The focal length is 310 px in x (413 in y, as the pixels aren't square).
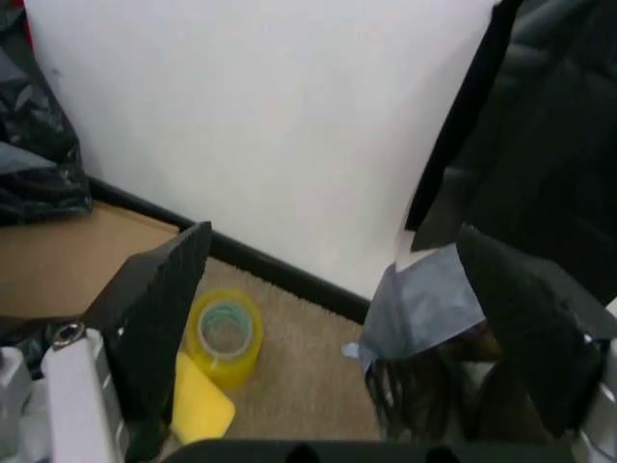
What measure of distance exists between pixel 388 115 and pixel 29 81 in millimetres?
525

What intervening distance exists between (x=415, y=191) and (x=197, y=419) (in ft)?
1.334

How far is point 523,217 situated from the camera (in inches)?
17.65

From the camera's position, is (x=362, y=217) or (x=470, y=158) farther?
(x=362, y=217)

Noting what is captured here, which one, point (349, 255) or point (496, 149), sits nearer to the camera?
point (496, 149)

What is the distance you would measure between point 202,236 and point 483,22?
1.355ft

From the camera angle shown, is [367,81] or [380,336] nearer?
[380,336]

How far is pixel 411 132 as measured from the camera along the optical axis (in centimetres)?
45.4

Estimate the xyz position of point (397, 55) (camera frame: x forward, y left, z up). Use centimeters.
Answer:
(41.1, -12.0, 17.7)

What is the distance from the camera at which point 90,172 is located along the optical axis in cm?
58.9

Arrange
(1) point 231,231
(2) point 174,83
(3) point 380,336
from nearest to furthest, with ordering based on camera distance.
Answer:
(3) point 380,336 → (2) point 174,83 → (1) point 231,231

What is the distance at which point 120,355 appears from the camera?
7.1cm

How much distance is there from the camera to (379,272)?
0.583m

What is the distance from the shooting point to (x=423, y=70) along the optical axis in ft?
1.357

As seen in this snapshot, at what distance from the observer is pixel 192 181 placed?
0.560 m

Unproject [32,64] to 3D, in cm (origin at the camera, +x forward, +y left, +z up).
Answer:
(46.1, 41.0, 19.0)

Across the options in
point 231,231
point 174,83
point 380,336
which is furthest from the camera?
point 231,231

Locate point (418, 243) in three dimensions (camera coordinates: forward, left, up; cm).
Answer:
(47.4, -17.0, -1.0)

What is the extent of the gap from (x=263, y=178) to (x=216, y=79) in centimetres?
13.7

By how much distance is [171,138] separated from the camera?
0.527 m

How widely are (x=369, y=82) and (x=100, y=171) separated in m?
0.506

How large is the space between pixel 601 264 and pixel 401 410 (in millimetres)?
368

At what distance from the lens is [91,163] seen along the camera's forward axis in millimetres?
579
